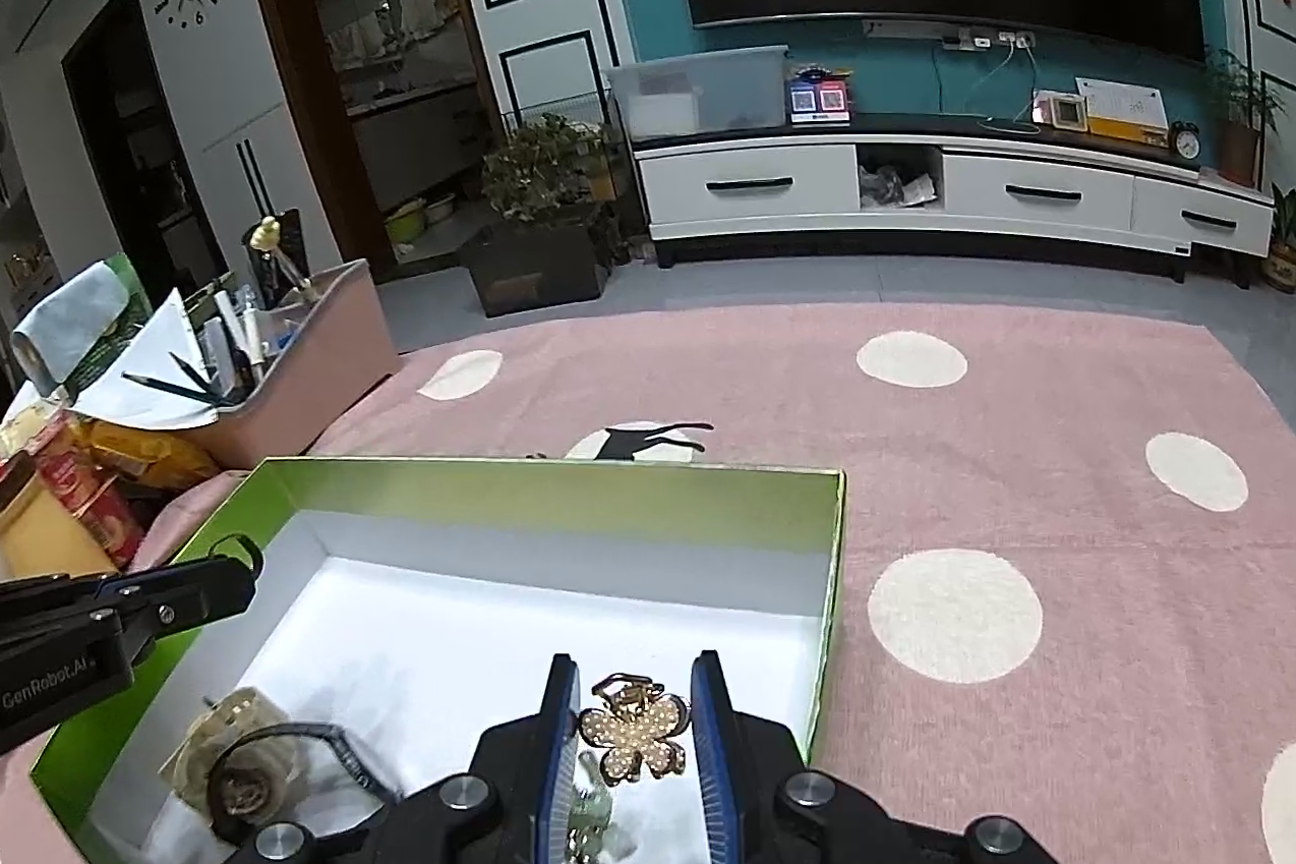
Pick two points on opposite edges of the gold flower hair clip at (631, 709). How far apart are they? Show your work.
Real span ≈ 2.1 cm
Edges: (625, 673), (642, 771)
Apparent span = √((642 − 625)² + (771 − 673)²) = 99 px
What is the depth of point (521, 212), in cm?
175.4
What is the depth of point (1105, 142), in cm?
114.7
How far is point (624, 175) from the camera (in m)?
1.71
